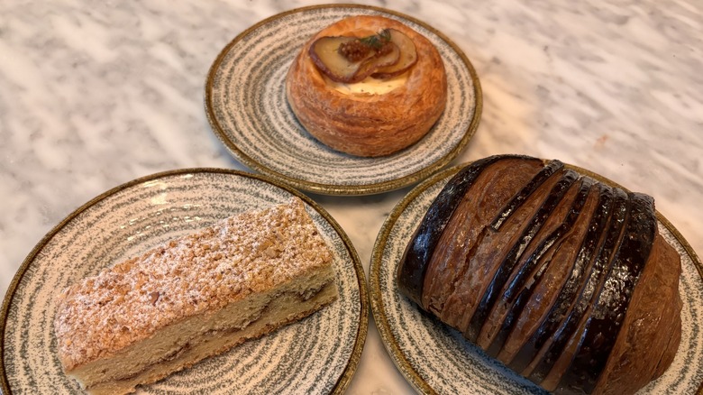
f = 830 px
Query: How far away does the spot at (540, 133) sit from the point where this was shot?
A: 0.549 m
B: 1.032 m
Result: A
Query: How far away does the baked pastry at (370, 96) sit from the point where this was shot?
A: 0.307 m
B: 0.505 m
C: 0.186 m
D: 0.832 m
Result: B
Query: How far away does the sliced apple topping at (363, 56) sit from the point where this was shot?
A: 0.317 m
B: 0.510 m
Result: B
